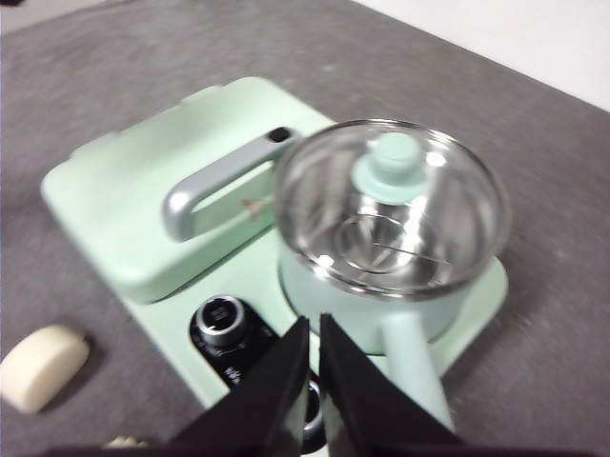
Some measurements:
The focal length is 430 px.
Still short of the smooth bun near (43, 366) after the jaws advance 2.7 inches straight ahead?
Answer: Yes.
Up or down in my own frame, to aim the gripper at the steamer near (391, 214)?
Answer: Down.
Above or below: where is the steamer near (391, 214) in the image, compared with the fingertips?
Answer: Above.
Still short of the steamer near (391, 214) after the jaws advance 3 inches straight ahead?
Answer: Yes.
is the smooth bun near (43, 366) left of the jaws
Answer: Yes.
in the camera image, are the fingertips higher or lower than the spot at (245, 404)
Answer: Higher.
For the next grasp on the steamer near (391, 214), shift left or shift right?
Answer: Right.
